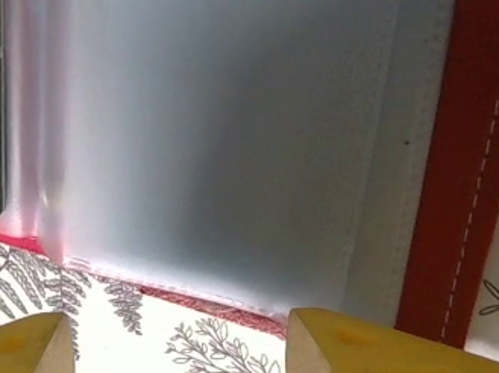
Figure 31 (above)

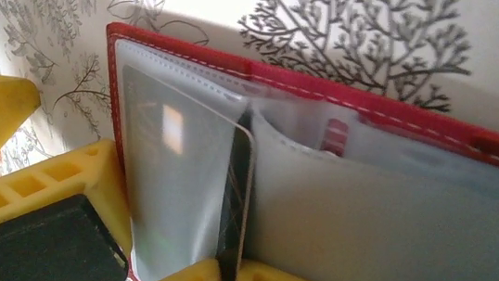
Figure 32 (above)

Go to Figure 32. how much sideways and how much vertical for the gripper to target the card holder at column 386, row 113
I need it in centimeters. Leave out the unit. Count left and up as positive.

-2.7, 5.0

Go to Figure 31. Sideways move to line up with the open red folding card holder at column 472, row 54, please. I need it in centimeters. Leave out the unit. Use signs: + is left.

-4.2

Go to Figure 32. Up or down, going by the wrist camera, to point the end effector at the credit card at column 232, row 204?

up

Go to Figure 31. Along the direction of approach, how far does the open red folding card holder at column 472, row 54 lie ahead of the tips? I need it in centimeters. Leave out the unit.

1.1

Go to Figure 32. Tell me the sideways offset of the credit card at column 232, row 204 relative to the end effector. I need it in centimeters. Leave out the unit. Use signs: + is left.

-0.1

